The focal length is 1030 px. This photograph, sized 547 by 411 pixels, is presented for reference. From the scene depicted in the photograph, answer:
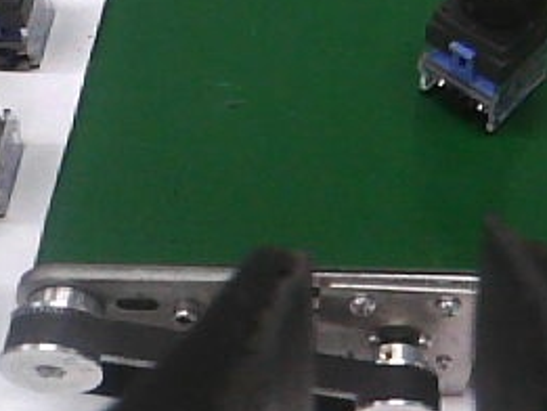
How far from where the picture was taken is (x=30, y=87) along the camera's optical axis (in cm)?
42.9

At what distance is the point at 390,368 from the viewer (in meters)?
0.30

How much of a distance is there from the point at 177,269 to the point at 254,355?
205 millimetres

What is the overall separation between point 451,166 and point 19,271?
0.16 metres

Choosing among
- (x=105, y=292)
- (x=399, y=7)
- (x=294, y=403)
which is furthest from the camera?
(x=399, y=7)

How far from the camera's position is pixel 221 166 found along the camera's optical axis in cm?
31.5

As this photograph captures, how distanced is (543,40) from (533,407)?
0.23m

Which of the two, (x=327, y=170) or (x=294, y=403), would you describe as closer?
(x=294, y=403)

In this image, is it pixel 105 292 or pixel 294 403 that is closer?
pixel 294 403

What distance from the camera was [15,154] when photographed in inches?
15.74

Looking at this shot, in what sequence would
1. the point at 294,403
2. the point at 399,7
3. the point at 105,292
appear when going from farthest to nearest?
the point at 399,7, the point at 105,292, the point at 294,403

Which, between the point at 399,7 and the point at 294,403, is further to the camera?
the point at 399,7

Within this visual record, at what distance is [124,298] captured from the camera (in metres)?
0.30

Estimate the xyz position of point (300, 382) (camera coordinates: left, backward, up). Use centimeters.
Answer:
(-0.3, -10.9, -1.8)

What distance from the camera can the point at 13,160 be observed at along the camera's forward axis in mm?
397

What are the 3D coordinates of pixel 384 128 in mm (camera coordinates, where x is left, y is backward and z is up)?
(-35, -320, 24)

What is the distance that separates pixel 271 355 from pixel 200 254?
0.675 ft

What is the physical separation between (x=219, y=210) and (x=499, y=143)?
88 mm

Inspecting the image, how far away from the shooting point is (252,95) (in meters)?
0.33

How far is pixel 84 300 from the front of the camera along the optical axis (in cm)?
29.5

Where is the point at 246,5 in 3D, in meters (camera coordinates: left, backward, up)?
(0.010, -0.353, 0.069)

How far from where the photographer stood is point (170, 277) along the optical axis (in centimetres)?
29.4

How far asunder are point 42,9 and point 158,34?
0.10 metres
